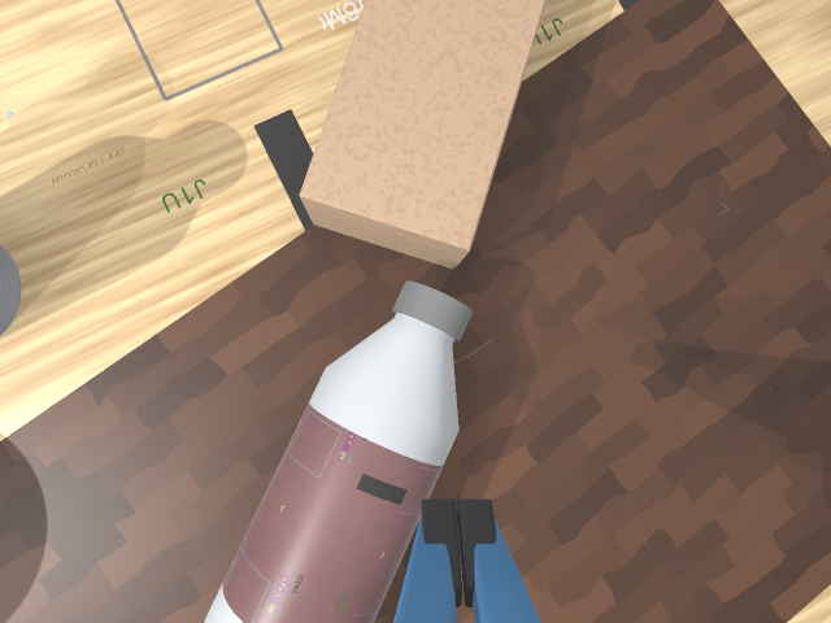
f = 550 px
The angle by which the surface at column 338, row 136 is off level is 0 deg.
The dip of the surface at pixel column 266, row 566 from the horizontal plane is 34 deg.
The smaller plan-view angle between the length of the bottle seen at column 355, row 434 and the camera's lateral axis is 65 deg.
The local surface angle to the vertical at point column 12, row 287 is 0 deg.
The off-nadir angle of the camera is 6 deg.
